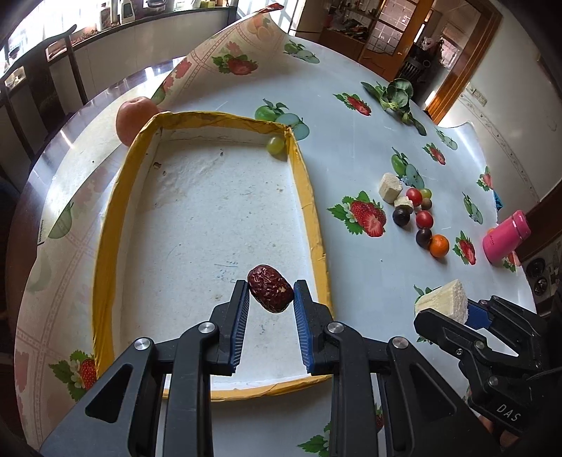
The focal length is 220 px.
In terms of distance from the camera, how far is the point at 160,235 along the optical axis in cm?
19.7

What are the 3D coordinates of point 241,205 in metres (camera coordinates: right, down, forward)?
(-0.032, -0.028, 0.235)

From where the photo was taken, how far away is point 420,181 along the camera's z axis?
1.121 ft

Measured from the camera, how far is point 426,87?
1.813 m

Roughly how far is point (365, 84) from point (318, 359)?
57.8cm

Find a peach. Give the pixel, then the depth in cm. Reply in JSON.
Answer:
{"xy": [135, 119], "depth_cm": 21.4}

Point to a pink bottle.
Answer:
(505,240)

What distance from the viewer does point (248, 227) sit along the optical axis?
8.79 inches

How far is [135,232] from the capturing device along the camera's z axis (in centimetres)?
19.1

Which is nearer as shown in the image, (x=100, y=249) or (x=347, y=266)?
(x=100, y=249)

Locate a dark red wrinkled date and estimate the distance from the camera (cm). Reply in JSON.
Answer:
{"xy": [270, 293], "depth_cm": 11.4}

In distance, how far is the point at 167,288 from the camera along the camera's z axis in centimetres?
17.5

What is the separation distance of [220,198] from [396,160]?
1.075 ft

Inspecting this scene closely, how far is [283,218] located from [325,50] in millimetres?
498

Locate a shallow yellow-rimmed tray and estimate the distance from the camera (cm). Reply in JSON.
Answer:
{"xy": [107, 226], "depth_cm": 14.5}

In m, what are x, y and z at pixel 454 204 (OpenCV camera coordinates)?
(0.400, -0.057, 0.342)

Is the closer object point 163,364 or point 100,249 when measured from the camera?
point 163,364

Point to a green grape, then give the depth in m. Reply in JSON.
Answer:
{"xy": [276, 144], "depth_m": 0.268}

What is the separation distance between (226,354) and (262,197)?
0.641ft

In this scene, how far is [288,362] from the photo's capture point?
0.165 metres

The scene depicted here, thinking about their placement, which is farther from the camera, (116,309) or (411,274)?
(411,274)

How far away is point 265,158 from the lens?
0.900 feet
